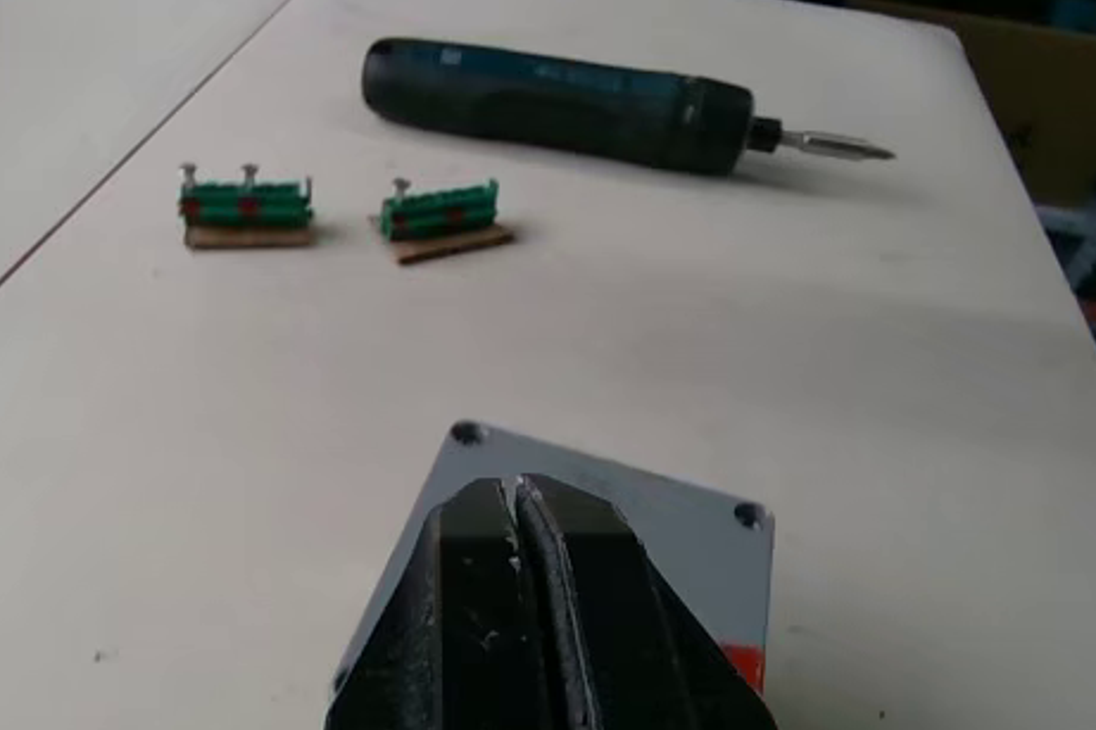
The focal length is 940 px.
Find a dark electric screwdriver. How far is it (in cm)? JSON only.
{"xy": [657, 120], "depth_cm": 38.5}
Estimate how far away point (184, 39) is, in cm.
46.5
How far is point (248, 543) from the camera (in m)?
0.246
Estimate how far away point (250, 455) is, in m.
0.269
